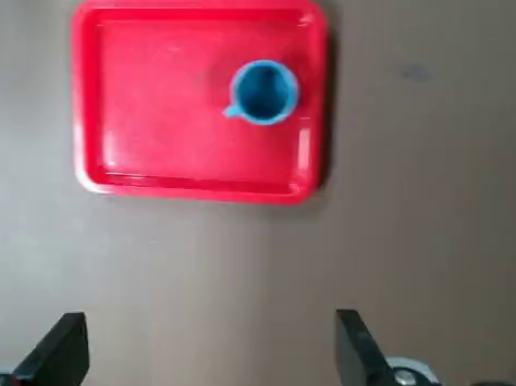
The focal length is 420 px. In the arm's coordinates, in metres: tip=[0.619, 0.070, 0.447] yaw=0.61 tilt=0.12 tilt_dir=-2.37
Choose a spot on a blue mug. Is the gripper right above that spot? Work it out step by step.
Blue mug: pixel (263, 86)
Where the gripper would land: (269, 164)
Gap right in the picture ≈ -0.006 m
Gap up in the picture ≈ 0.105 m
Picture right, in the arm's axes = (cos(yaw), sin(yaw)) = (cos(0.61), sin(0.61)) = (0.820, 0.573)
Picture up, in the arm's axes = (-sin(yaw), cos(yaw)) = (-0.573, 0.820)
Move = gap right × picture right + gap up × picture up = -0.006 × (0.820, 0.573) + 0.105 × (-0.573, 0.820) = (-0.065, 0.083) m
New position = tip + move = (0.619, 0.070) + (-0.065, 0.083) = (0.554, 0.153) m
Length of the move = √((-0.065)² + 0.083²) = 0.105 m
Lined up (within 0.02 m)? 0.105 ≥ 0.02, so no
